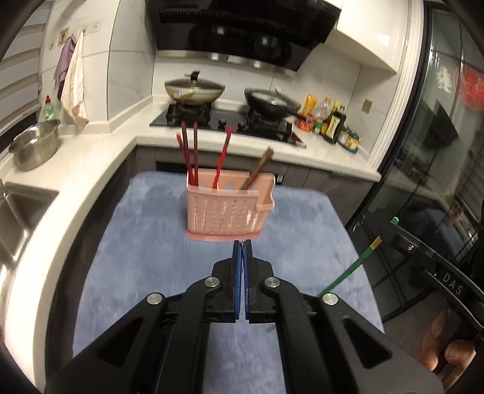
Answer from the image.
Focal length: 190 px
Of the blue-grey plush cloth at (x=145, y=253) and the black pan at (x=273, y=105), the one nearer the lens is the blue-grey plush cloth.
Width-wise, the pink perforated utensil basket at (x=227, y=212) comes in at 18.2 centimetres.
